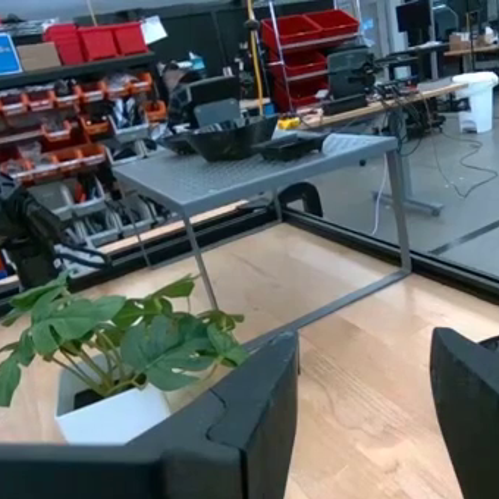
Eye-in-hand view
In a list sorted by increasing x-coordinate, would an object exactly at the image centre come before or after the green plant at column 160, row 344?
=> After.
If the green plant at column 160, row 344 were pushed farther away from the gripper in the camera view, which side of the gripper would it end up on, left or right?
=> Left.
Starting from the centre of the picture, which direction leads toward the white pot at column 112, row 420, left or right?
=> Left.
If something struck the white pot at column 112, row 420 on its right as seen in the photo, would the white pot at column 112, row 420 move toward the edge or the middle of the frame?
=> The edge.
